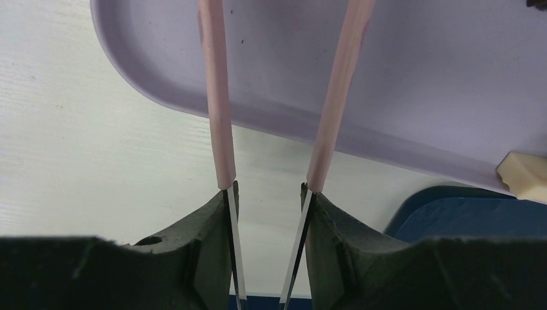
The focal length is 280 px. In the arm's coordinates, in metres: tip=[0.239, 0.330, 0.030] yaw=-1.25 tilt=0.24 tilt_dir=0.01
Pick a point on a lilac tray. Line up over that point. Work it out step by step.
Lilac tray: at (447, 106)
Spot straight below the gripper: (266, 160)
Error right in the image ~ 0.095 m
Error up in the image ~ 0.035 m
Image right, in the arm's axes = (cos(yaw), sin(yaw)) = (cos(-1.25), sin(-1.25)) = (0.315, -0.949)
Image up, in the arm's axes = (-sin(yaw), cos(yaw)) = (0.949, 0.315)
Move = error right * image right + error up * image up = 0.095 * (0.315, -0.949) + 0.035 * (0.949, 0.315) = (0.063, -0.079) m
New position = tip + move = (0.239, 0.330) + (0.063, -0.079) = (0.302, 0.251) m
Distance to move = sqrt(0.063**2 + (-0.079)**2) = 0.101 m
Lined up already (within 0.02 m)? 0.101 >= 0.02, so no
